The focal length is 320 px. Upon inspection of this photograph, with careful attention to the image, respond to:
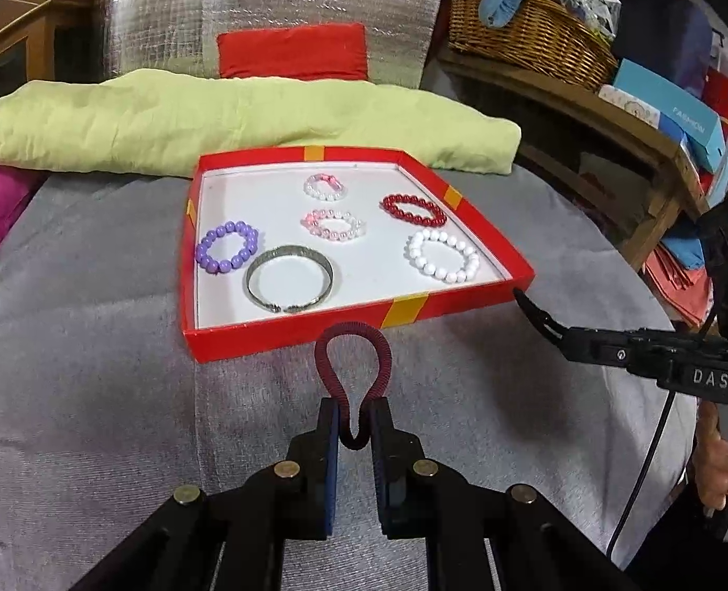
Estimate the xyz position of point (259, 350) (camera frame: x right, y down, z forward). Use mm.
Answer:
(-62, 32, 182)

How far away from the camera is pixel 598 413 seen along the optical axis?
19.0 cm

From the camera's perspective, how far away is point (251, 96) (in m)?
0.35

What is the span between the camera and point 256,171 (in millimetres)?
349

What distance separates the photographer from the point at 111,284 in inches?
7.82

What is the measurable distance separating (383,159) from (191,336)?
13.70 inches

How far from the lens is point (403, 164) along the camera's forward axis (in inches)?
16.22

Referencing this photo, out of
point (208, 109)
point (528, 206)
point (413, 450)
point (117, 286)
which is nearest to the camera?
point (413, 450)

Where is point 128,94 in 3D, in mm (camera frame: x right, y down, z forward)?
(-337, -309, 306)

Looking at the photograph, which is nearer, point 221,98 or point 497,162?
point 221,98

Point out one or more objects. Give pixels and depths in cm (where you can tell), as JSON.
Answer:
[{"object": "grey cover", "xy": [88, 384], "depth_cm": 13.9}, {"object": "red box", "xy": [297, 329], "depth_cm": 18.2}, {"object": "red tray", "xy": [455, 308], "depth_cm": 23.1}, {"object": "maroon coiled band", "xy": [352, 363]}]

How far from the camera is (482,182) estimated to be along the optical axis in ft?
1.59

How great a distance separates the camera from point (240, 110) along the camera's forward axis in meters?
0.33

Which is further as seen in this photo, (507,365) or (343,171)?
(343,171)

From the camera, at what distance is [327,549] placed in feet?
0.37

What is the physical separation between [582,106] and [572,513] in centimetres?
69.0

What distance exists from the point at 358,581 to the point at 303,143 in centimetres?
43.9

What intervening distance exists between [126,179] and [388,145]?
35.9 centimetres
